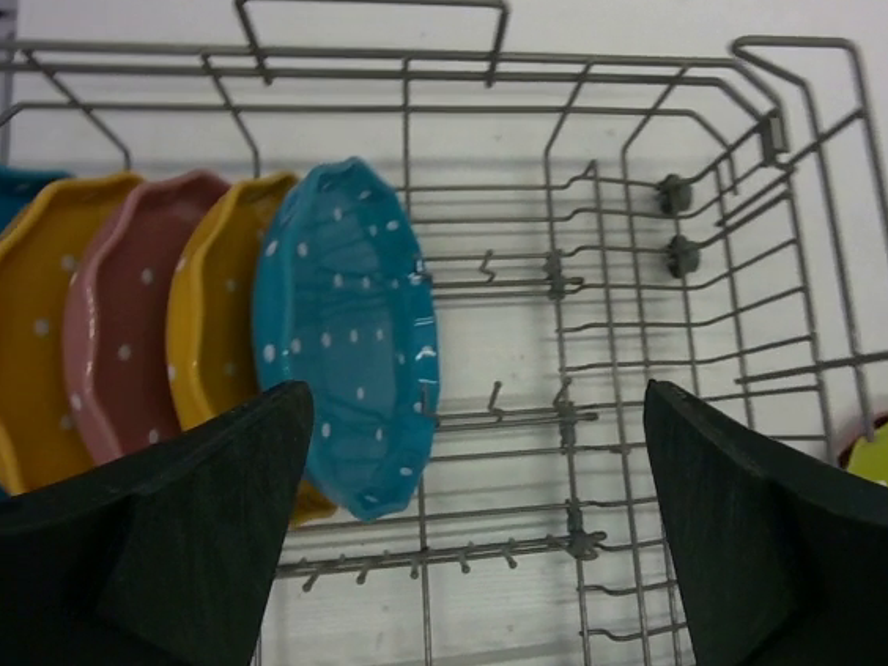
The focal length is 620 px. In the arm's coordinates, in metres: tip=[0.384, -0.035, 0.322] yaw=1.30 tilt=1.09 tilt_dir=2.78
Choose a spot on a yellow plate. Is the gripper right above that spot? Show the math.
Yellow plate: pixel (40, 451)
Going straight down, the gripper lands at: (426, 428)
Error right in the image ~ -0.168 m
Error up in the image ~ -0.015 m
Image right, in the arm's axes = (cos(yaw), sin(yaw)) = (cos(1.30), sin(1.30)) = (0.267, 0.964)
Image up, in the arm's axes = (-sin(yaw), cos(yaw)) = (-0.964, 0.267)
Move = error right * image right + error up * image up = -0.168 * (0.267, 0.964) + (-0.015) * (-0.964, 0.267) = (-0.030, -0.166) m
New position = tip + move = (0.384, -0.035) + (-0.030, -0.166) = (0.354, -0.201) m
Length of the move = sqrt((-0.030)**2 + (-0.166)**2) = 0.169 m
Lined up (within 0.02 m)? 0.169 >= 0.02, so no
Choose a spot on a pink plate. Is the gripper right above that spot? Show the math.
Pink plate: pixel (115, 304)
Going straight down, the gripper lands at: (426, 428)
Error right in the image ~ -0.142 m
Error up in the image ~ 0.049 m
Image right, in the arm's axes = (cos(yaw), sin(yaw)) = (cos(1.30), sin(1.30)) = (0.267, 0.964)
Image up, in the arm's axes = (-sin(yaw), cos(yaw)) = (-0.964, 0.267)
Move = error right * image right + error up * image up = -0.142 * (0.267, 0.964) + 0.049 * (-0.964, 0.267) = (-0.085, -0.124) m
New position = tip + move = (0.384, -0.035) + (-0.085, -0.124) = (0.299, -0.159) m
Length of the move = sqrt((-0.085)**2 + (-0.124)**2) = 0.150 m
Lined up (within 0.02 m)? 0.150 >= 0.02, so no
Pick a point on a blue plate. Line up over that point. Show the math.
Blue plate: pixel (344, 320)
Going straight down, the gripper lands at: (426, 428)
Error right in the image ~ -0.047 m
Error up in the image ~ 0.053 m
Image right, in the arm's axes = (cos(yaw), sin(yaw)) = (cos(1.30), sin(1.30)) = (0.267, 0.964)
Image up, in the arm's axes = (-sin(yaw), cos(yaw)) = (-0.964, 0.267)
Move = error right * image right + error up * image up = -0.047 * (0.267, 0.964) + 0.053 * (-0.964, 0.267) = (-0.064, -0.031) m
New position = tip + move = (0.384, -0.035) + (-0.064, -0.031) = (0.320, -0.066) m
Length of the move = sqrt((-0.064)**2 + (-0.031)**2) = 0.071 m
Lined up to begin with (within 0.02 m)? 0.071 >= 0.02, so no
